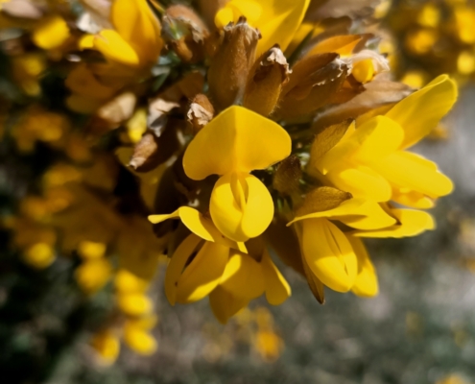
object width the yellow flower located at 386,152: 1.5cm.
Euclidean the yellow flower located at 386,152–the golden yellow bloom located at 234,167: 2.1cm.
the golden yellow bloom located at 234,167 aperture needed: 1.4cm.
